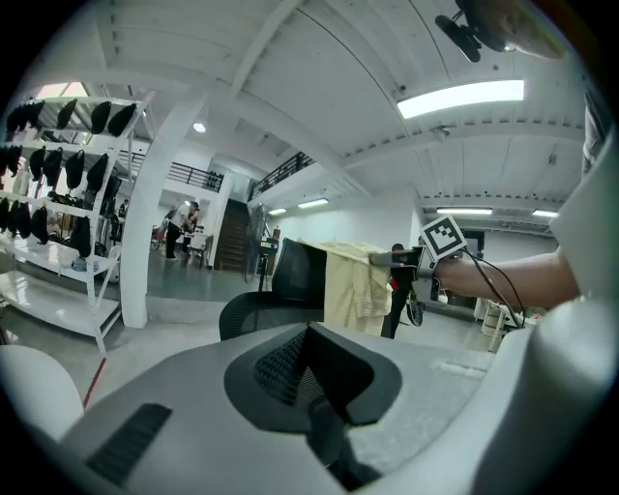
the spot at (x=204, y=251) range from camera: 294 centimeters
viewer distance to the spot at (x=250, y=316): 26 centimeters
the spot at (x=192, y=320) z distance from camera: 141 centimeters
